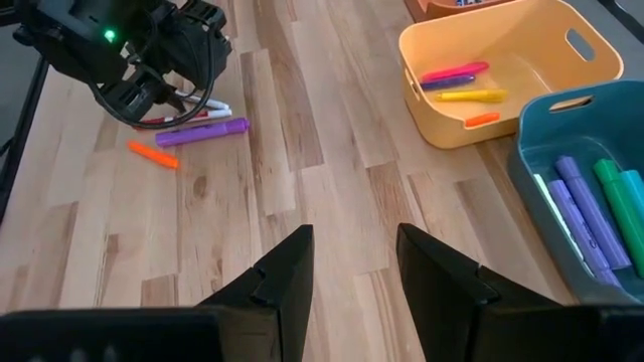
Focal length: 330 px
Q: Would you be wrong to say the yellow bin @ (515, 34) is in neither the centre nor the left of the picture?
A: no
Q: If only the right half of the picture were blacked out, would the teal bin @ (582, 122) be mostly blacked out too?
A: yes
